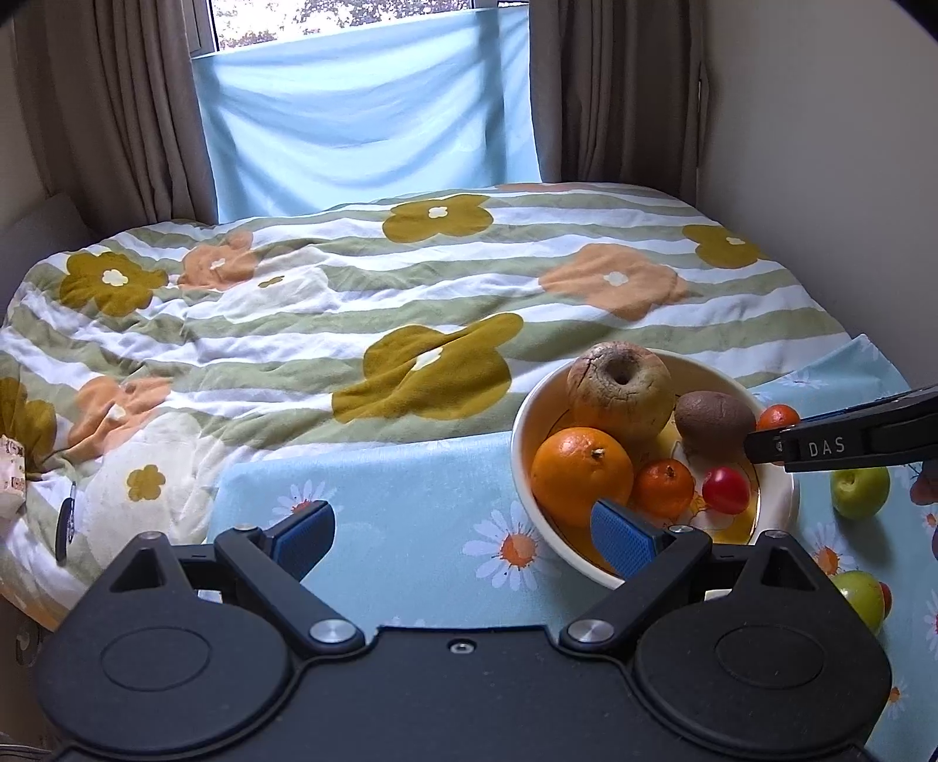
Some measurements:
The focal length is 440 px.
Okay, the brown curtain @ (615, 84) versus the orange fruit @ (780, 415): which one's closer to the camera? orange fruit
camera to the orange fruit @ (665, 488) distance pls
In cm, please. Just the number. 23.7
